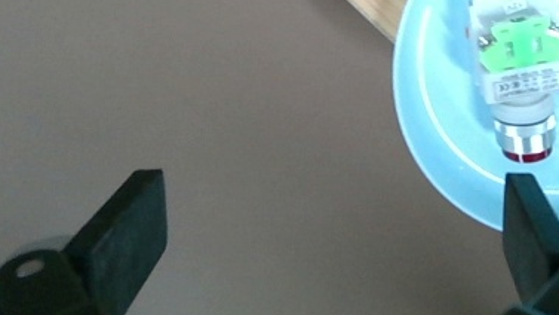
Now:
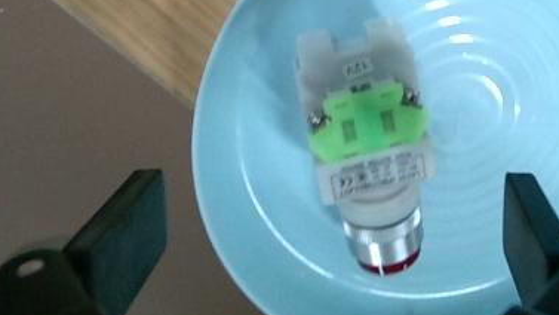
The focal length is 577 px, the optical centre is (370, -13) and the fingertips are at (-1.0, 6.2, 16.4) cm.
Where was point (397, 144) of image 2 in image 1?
[543, 62]
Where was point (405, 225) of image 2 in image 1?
[542, 126]
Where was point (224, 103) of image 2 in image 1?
[415, 34]
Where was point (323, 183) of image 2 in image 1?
[488, 87]
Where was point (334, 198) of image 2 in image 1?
[494, 99]
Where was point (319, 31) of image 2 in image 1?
out of view
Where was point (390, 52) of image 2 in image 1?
out of view
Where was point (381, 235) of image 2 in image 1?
[524, 131]
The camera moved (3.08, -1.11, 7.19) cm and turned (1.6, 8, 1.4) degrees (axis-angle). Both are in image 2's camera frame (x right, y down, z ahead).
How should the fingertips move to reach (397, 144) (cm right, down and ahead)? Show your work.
Match in image 1: (543, 62)
Lens distortion: small
Corrected for the turn = (543, 62) rotated by (-1.6, -8, -1.4) degrees = (461, 73)
Disparity in y = 73 − 144 = -71 px
Pixels from centre = 73 − (-13) = 86 px
Depth = (focal length × move down − pixels from centre × move ahead) ÷ disparity = (577 × (-1.11) − 86 × 7.19) ÷ (-71) = (-640.47 − 618.34) ÷ (-71) = -1258.81 ÷ (-71) = 17.7 cm
Right of the camera = (x − centre x) × depth ÷ focal length = (397 − 370) × 17.7 ÷ 577 = 0.8 cm
Down from the camera = (y − centre y) × depth ÷ focal length = (144 − (-13)) × 17.7 ÷ 577 = 4.8 cm
Offset = (right, down, depth) − fingertips = (0.8, 4.8, 17.7) − (-1.0, 6.2, 16.4) = (1.8, -1.4, 1.3) cm
Between the fingers? maybe
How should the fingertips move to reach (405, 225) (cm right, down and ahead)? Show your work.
Match in image 1: (542, 126)
Lens distortion: small
Corrected for the turn = (542, 126) rotated by (-1.6, -8, -1.4) degrees = (462, 135)
Disparity in y = 135 − 225 = -90 px
Pixels from centre = 135 − (-13) = 148 px
Depth = (focal length × move down − pixels from centre × move ahead) ÷ disparity = (577 × (-1.11) − 148 × 7.19) ÷ (-90) = (-640.47 − 1064.12) ÷ (-90) = -1704.59 ÷ (-90) = 18.9 cm
Right of the camera = (x − centre x) × depth ÷ focal length = (405 − 370) × 18.9 ÷ 577 = 1.1 cm
Down from the camera = (y − centre y) × depth ÷ focal length = (225 − (-13)) × 18.9 ÷ 577 = 7.8 cm
Offset = (right, down, depth) − fingertips = (1.1, 7.8, 18.9) − (-1.0, 6.2, 16.4) = (2.1, 1.6, 2.5) cm
Between the fingers? no
